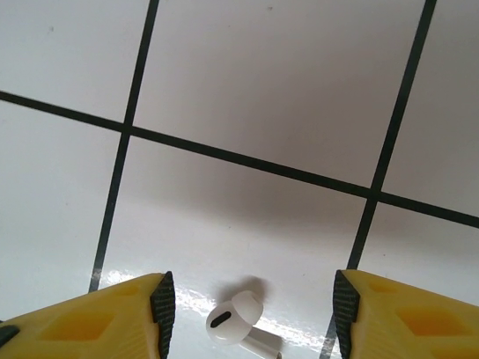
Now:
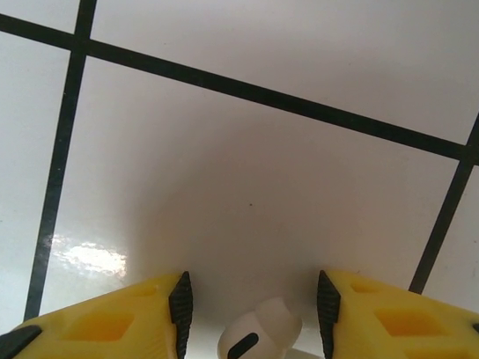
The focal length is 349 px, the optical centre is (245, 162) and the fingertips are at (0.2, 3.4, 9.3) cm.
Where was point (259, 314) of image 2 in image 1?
[235, 300]
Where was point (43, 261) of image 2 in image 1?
[97, 277]
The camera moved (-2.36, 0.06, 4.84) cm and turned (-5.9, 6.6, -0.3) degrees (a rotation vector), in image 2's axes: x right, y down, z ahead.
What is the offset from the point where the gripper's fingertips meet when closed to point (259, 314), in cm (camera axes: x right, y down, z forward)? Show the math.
Match in image 1: (235, 300)
Lens distortion: small
With the camera's turn undone = (235, 300) rotated by (5.9, -6.6, 0.3) degrees = (195, 261)
Shift in x = 195 - 259 = -64 px
Pixels from centre = 195 - 245 = -50 px
Depth = (focal length * move right - pixels from centre * move ahead) / shift = (349 * (-2.36) - (-50) * 4.84) / (-64) = (-823.64 - (-242)) / (-64) = -581.64 / (-64) = 9.1 cm
Right of the camera = (x - centre x) * depth / focal length = (259 - 245) * 9.1 / 349 = 0.4 cm
Down from the camera = (y - centre y) * depth / focal length = (314 - 162) * 9.1 / 349 = 4.0 cm
Offset = (right, down, depth) - fingertips = (0.4, 4.0, 9.1) - (0.2, 3.4, 9.3) = (0.2, 0.6, -0.2) cm
Would closing now pinch that exact spot? yes
